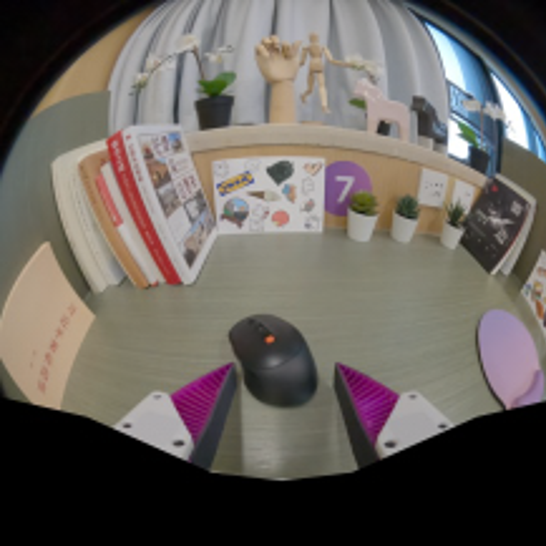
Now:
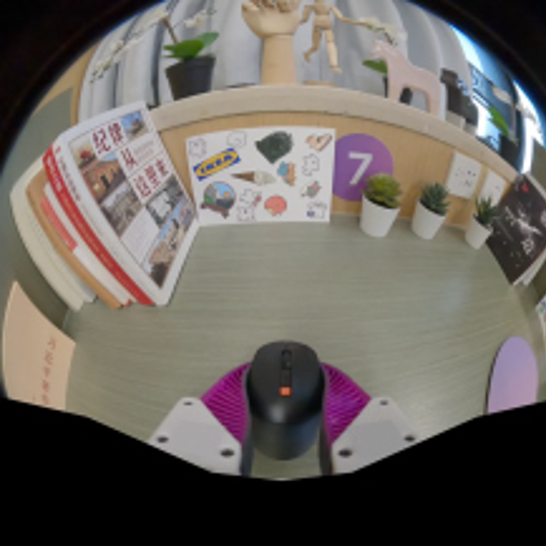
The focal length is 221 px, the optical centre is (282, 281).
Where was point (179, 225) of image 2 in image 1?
[204, 227]
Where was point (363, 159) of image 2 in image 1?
[347, 181]
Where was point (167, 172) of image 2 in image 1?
[196, 185]
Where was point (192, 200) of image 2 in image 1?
[213, 212]
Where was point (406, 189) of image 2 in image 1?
[383, 204]
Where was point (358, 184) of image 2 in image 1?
[344, 202]
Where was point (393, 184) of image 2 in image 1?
[371, 197]
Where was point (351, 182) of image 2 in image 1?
[338, 200]
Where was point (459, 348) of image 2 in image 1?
[440, 313]
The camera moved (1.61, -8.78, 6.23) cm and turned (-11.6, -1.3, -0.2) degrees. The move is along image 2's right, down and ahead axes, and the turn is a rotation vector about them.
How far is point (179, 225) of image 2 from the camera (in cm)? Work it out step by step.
Same point in image 1: (204, 227)
Lens distortion: too large to triangulate
Depth ≈ 28.5 cm
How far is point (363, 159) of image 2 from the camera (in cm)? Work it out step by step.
Same point in image 1: (347, 181)
Lens distortion: too large to triangulate
Depth ≈ 27.8 cm
